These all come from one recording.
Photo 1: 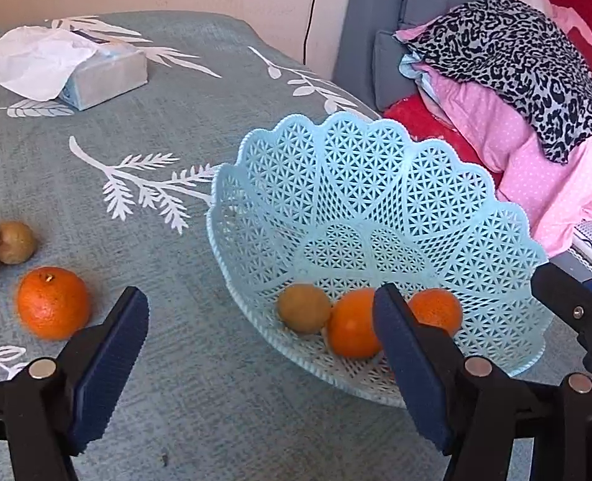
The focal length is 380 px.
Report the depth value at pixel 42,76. The depth of pixel 42,76 is 26.5 centimeters.
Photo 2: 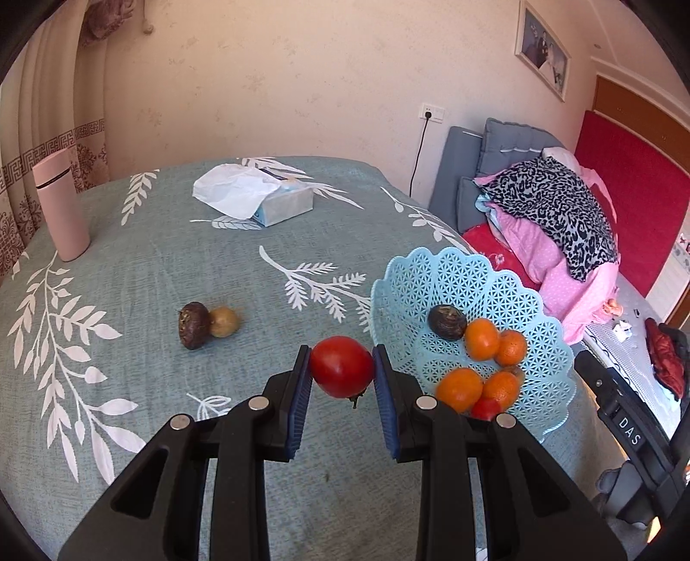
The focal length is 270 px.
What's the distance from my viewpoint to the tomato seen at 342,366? The depth of the tomato seen at 342,366 is 10.5 centimeters.
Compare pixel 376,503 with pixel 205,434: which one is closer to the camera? Comparing pixel 376,503 and pixel 205,434, the smaller distance from the camera belongs to pixel 205,434.
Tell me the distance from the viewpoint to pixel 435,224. Measured from the camera, pixel 435,224 is 43.0 centimeters away.
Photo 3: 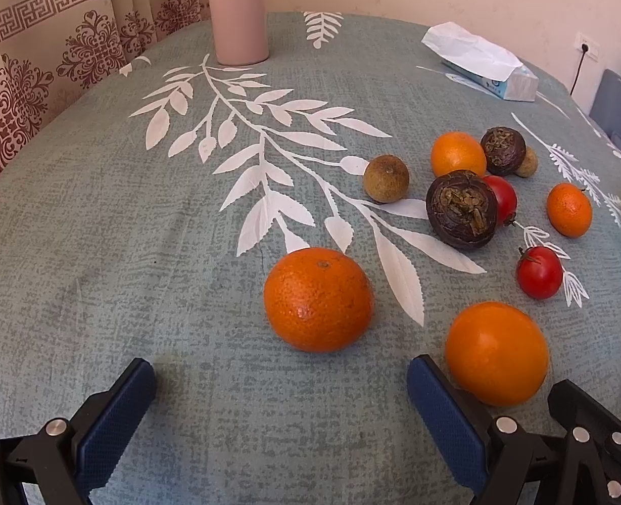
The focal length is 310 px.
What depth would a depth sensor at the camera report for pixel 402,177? The camera's distance to pixel 402,177 comes out to 15.9 centimeters.
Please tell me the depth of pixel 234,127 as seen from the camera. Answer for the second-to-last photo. Along the camera's viewing axis, pixel 234,127 is 85.6 centimeters out.
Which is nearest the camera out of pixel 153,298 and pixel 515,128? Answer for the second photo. For pixel 153,298 versus pixel 515,128, closer to the camera is pixel 153,298.
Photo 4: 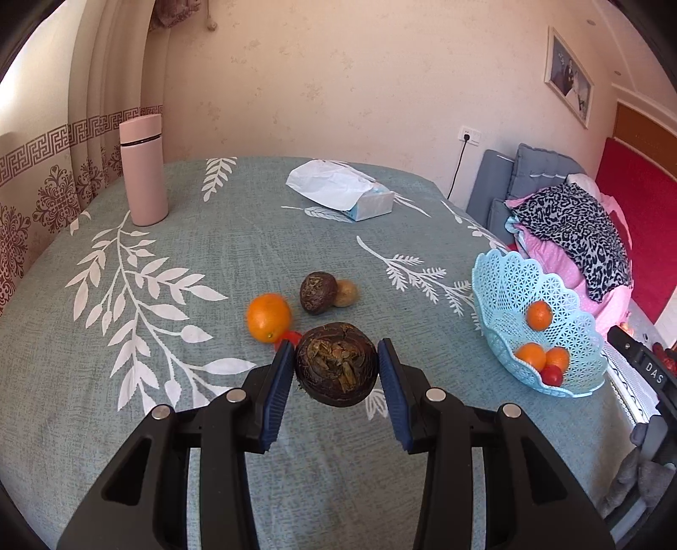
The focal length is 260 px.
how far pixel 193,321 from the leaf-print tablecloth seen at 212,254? From pixel 193,321 to the leaf-print tablecloth seen at 212,254 it is 9.9 centimeters.
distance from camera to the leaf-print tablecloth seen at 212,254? The distance from the camera to the leaf-print tablecloth seen at 212,254 is 27.8 centimeters.
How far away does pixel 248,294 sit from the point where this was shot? Pixel 248,294 lies at roughly 24.6 centimeters from the camera.
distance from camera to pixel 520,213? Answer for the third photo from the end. The photo places pixel 520,213 at a depth of 110.7 centimeters.
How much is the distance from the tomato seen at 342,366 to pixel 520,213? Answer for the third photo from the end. The straight-line distance between the tomato seen at 342,366 and pixel 520,213 is 141.6 centimeters.
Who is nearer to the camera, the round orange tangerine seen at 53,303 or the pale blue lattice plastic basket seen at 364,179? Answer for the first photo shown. Comparing the round orange tangerine seen at 53,303 and the pale blue lattice plastic basket seen at 364,179, the smaller distance from the camera belongs to the round orange tangerine.
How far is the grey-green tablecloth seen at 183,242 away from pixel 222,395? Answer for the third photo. Measured point to point, the grey-green tablecloth seen at 183,242 and pixel 222,395 are 7.9 centimeters apart.
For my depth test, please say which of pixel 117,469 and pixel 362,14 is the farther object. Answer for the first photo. Out of pixel 117,469 and pixel 362,14, the one further from the camera is pixel 362,14.
